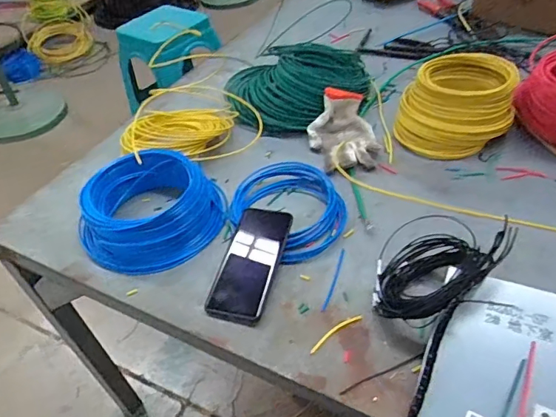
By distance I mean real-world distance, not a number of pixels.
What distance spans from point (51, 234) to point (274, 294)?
360 millimetres

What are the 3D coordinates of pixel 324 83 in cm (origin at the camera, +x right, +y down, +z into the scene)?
(8.6, -22.8, 87.7)

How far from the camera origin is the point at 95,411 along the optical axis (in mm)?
1161

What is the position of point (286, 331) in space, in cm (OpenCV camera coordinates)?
(1.0, 14.8, 58.0)

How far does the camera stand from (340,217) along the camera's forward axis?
69.1 centimetres

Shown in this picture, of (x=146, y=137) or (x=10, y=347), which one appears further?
(x=10, y=347)

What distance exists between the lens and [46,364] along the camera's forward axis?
1.28 m

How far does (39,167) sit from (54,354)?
1109mm

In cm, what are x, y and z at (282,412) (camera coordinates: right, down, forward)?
(1.1, 46.3, 109.0)

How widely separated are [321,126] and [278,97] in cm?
10.0

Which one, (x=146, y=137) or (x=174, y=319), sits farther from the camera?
(x=146, y=137)

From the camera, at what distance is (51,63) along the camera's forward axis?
100.04 inches

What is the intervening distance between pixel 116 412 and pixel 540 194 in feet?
3.41

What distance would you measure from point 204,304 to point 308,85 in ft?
1.49

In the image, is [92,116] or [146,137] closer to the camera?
[146,137]

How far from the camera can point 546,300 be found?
0.51 m

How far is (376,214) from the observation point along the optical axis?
68.5 cm

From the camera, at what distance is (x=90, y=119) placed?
7.130 feet

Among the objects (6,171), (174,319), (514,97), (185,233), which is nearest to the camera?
(174,319)

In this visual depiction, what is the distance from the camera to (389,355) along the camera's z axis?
21.26 inches

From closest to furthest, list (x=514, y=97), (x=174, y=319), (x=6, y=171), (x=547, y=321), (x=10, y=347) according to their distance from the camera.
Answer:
1. (x=547, y=321)
2. (x=174, y=319)
3. (x=514, y=97)
4. (x=10, y=347)
5. (x=6, y=171)

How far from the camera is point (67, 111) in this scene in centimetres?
217.5

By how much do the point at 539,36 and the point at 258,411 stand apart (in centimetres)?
102.9
